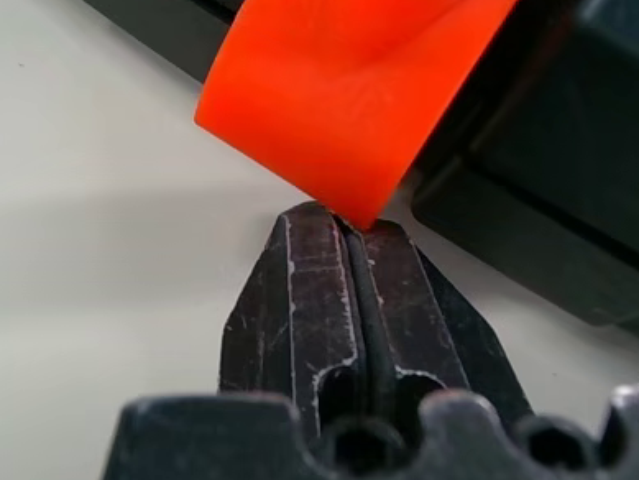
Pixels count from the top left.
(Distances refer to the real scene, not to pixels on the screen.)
Q1. How far is the spot at pixel 526,280 located from the spot at pixel 393,346?
A1. 70 mm

Q2. What distance is the small orange latch near 362,40 from the camera at?
A2. 72 mm

Q3. Where along the depth axis is the spot at pixel 160,181, counting from the camera?
A3. 137 mm

